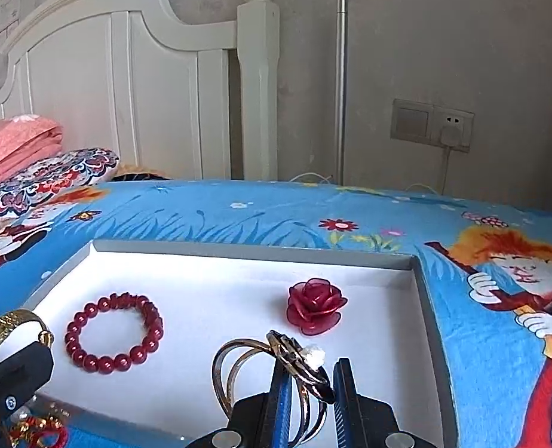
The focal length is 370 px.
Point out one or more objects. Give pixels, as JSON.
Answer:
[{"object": "thin wire bangle", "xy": [248, 382]}]

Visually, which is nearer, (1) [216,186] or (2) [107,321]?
(2) [107,321]

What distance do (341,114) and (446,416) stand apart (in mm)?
660

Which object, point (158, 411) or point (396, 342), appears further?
point (396, 342)

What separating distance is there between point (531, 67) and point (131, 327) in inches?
32.37

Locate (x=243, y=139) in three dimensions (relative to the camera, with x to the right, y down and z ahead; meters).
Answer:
(-0.083, -0.213, 0.909)

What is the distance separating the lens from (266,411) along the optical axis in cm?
8.1

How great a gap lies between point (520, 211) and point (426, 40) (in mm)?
427

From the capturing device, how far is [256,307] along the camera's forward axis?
0.878 feet

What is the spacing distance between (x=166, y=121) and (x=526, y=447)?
1.02m

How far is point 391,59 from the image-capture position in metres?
0.72

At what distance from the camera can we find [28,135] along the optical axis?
1035mm

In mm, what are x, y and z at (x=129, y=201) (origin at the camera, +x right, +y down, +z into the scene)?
(-204, -37, 486)

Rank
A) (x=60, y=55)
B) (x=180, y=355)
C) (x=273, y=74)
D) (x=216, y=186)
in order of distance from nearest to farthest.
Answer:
(x=180, y=355)
(x=216, y=186)
(x=273, y=74)
(x=60, y=55)

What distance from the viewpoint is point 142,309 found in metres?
0.26

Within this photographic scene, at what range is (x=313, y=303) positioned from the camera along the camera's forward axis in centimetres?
24.2

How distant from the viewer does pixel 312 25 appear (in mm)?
757

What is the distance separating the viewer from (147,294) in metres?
0.28
